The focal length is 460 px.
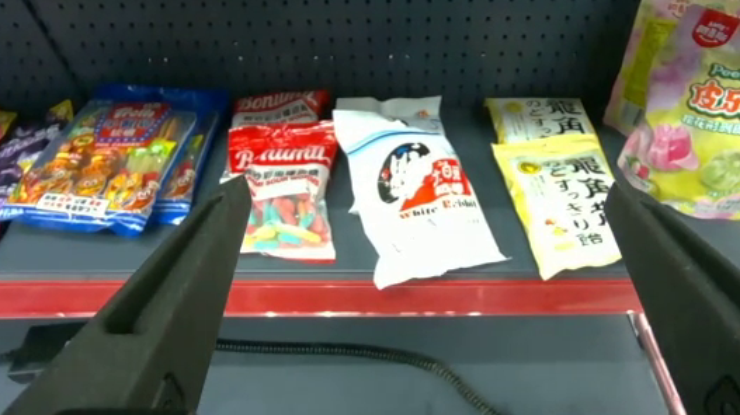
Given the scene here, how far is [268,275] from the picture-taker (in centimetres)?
44.8

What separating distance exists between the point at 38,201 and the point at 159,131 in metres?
0.141

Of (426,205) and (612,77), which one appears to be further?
(612,77)

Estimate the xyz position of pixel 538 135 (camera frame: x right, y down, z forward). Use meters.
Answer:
(0.206, -0.088, 0.548)

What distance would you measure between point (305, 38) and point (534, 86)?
30.0 cm

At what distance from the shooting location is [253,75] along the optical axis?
1.980 feet

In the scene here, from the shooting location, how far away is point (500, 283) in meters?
0.438

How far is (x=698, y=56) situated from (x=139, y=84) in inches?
25.52

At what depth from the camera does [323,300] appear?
1.461 feet

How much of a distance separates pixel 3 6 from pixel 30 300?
1.133 feet

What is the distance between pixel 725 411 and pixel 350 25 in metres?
0.543

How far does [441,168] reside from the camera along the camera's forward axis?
0.464 metres

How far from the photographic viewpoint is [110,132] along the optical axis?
1.812 ft

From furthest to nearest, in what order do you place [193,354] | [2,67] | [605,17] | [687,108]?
[2,67], [605,17], [687,108], [193,354]

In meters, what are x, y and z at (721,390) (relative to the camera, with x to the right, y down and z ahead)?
(0.063, 0.033, 0.078)

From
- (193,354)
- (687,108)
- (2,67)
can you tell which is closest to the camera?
(193,354)

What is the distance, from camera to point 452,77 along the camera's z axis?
0.594 meters

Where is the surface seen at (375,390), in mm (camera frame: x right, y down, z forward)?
(10, 295, 733)

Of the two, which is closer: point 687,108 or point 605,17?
point 687,108

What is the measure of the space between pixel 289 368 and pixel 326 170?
0.404 m

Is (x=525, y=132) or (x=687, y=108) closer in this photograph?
(x=687, y=108)

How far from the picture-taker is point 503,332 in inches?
30.77

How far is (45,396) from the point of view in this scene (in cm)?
6.9
